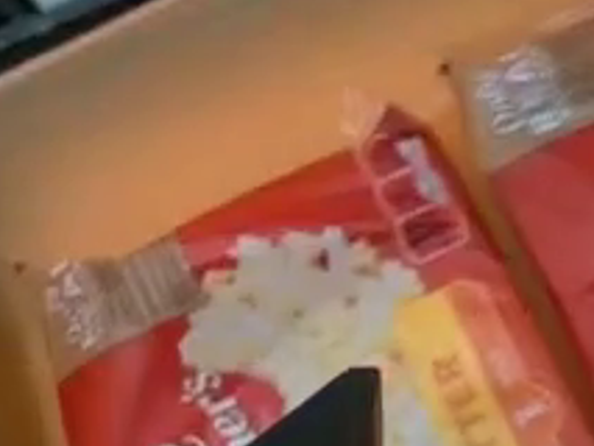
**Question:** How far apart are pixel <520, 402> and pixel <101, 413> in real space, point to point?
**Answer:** 87 mm

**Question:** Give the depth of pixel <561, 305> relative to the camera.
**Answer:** 173 mm

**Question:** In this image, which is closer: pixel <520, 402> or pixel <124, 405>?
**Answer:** Pixel <520, 402>

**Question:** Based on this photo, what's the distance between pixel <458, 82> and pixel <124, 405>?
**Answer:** 97 mm

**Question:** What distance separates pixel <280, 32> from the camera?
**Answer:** 178 mm

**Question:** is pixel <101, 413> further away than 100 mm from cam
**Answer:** Yes

